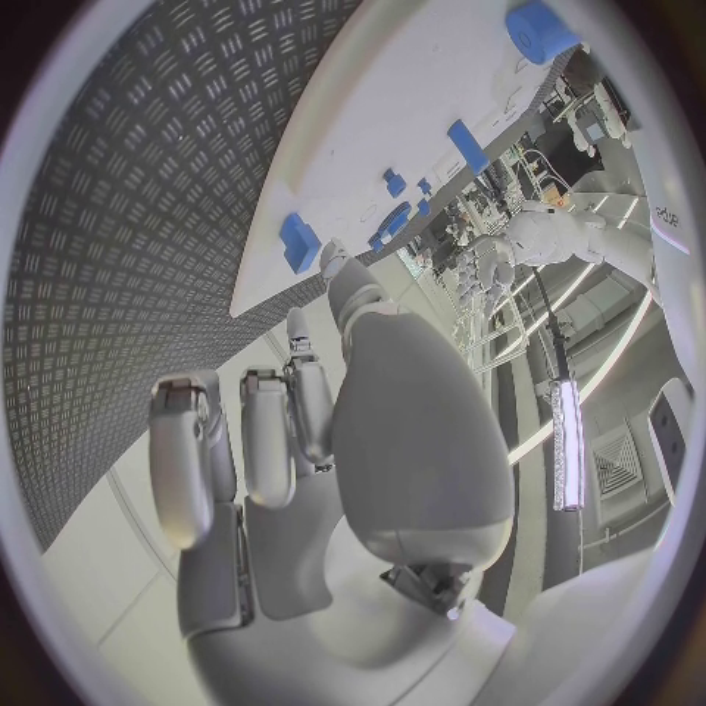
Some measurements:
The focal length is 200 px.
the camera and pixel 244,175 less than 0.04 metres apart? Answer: nope
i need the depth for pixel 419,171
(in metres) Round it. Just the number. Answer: 0.19
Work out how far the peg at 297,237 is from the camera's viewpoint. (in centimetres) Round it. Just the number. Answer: 12
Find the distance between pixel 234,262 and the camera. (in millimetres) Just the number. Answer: 120
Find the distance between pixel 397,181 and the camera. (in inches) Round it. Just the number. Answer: 5
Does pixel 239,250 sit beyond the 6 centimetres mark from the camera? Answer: yep
